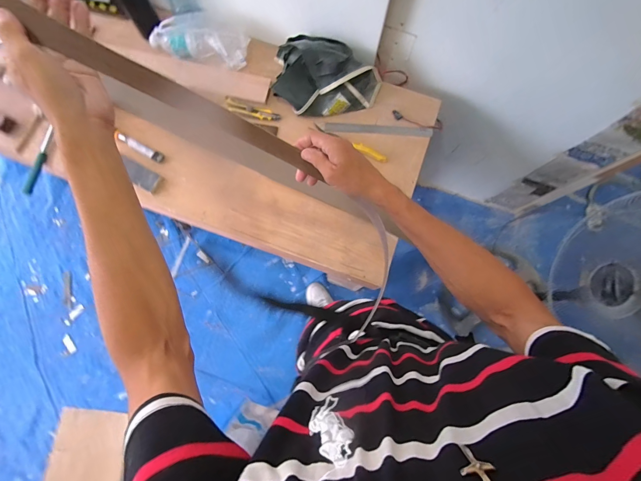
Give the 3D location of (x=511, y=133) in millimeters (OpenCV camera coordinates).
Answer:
(689, -387, 1124)

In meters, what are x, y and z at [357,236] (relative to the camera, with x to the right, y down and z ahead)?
(0.101, -0.012, 0.866)

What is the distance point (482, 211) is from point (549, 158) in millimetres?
430

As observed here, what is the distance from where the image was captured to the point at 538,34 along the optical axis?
0.887 meters

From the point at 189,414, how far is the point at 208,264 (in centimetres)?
124.8

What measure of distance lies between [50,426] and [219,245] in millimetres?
1013

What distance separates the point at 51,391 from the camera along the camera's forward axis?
1332 millimetres

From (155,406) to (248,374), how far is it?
1190 mm

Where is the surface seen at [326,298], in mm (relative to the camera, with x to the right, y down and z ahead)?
(26, 258, 1385)

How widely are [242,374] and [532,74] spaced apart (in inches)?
59.98

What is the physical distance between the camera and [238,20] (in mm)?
935

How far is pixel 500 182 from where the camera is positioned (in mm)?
1336

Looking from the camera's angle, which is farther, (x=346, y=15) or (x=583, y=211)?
(x=583, y=211)

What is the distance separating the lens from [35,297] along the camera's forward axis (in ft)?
4.660

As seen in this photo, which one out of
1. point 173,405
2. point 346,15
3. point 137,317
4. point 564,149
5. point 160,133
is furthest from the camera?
point 564,149

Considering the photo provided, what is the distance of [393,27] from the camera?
2.762 feet

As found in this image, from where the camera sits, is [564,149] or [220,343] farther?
[220,343]

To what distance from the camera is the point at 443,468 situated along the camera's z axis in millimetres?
189

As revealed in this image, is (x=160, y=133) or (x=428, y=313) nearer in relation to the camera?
(x=160, y=133)

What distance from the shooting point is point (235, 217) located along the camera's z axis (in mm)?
859

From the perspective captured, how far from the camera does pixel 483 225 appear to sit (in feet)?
4.841

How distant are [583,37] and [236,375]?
5.235 feet

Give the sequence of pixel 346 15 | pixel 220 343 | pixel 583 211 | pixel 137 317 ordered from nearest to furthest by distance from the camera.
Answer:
pixel 137 317 → pixel 346 15 → pixel 220 343 → pixel 583 211
